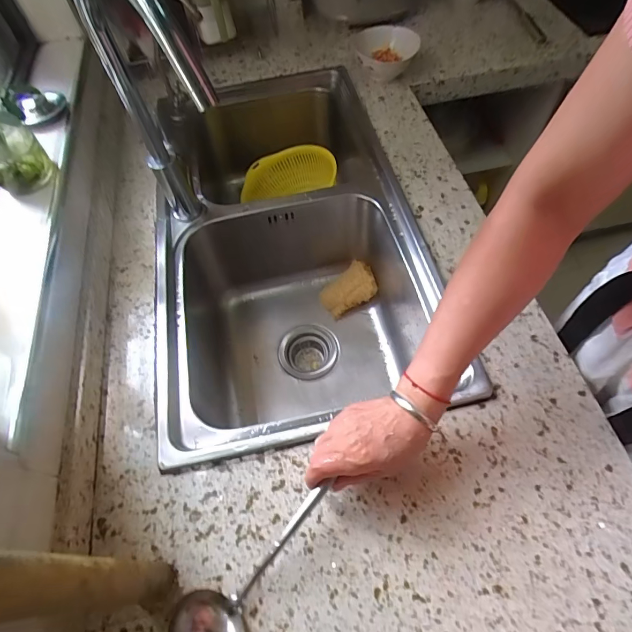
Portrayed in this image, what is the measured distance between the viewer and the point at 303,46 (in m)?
0.885

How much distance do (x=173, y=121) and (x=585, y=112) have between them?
730mm

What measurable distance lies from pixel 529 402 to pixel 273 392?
413 mm

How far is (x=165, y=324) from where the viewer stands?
559 millimetres

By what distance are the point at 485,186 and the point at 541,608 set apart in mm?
1151

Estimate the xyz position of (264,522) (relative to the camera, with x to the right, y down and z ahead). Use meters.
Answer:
(-0.054, 0.218, 0.422)

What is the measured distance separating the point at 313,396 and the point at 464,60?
2.506 feet

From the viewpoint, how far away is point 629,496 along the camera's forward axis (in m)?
0.413

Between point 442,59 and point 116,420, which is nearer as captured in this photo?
point 116,420

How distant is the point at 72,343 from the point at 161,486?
0.205 metres

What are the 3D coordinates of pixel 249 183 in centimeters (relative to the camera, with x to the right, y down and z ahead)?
(-14.8, -29.5, 88.7)

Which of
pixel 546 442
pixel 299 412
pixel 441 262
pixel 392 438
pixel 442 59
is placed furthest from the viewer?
pixel 442 59

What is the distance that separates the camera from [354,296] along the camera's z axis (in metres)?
0.759

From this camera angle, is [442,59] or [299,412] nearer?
[299,412]

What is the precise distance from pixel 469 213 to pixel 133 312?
52.7 centimetres

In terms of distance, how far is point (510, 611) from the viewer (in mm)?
372

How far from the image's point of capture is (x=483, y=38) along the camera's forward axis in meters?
0.885

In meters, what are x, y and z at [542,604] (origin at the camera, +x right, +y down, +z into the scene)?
(0.213, 0.271, 0.374)

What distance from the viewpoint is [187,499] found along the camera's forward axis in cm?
43.8

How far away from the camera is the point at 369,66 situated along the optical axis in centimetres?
77.7

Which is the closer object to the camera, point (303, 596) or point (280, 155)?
point (303, 596)

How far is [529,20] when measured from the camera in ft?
2.984

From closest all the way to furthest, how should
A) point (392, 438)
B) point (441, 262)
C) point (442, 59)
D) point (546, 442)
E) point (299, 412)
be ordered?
1. point (392, 438)
2. point (546, 442)
3. point (441, 262)
4. point (299, 412)
5. point (442, 59)
